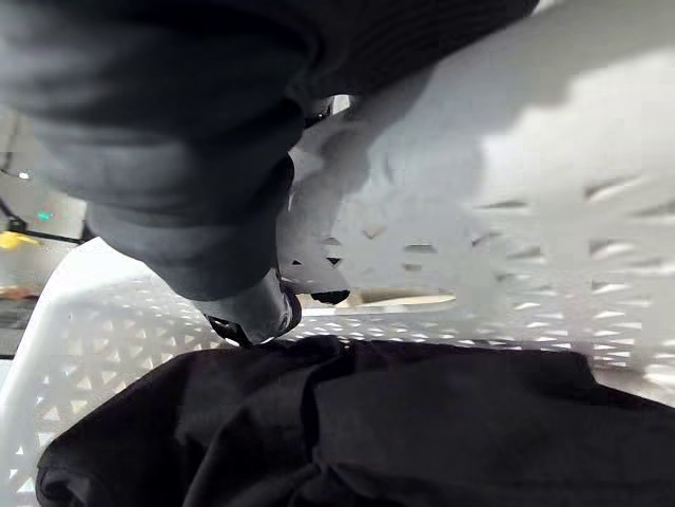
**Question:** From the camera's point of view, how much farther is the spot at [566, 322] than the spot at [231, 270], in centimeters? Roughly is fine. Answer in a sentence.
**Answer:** Relative to the camera, the spot at [566, 322] is deeper than the spot at [231, 270] by 4 cm.

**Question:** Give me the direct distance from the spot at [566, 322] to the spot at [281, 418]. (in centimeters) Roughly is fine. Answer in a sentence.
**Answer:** A string stretched from the spot at [566, 322] to the spot at [281, 418] would measure 11 cm.

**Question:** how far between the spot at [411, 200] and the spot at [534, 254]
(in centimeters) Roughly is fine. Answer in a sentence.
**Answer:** In the real scene, the spot at [411, 200] and the spot at [534, 254] are separated by 3 cm, point to point.

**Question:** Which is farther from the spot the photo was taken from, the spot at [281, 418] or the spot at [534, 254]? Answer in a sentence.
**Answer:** As for the spot at [281, 418] and the spot at [534, 254], the farther away is the spot at [281, 418].

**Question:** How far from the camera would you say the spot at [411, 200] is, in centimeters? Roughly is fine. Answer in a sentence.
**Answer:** The spot at [411, 200] lies at roughly 7 cm from the camera.

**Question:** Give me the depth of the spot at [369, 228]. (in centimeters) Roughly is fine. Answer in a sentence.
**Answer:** In this image, the depth of the spot at [369, 228] is roughly 8 cm.

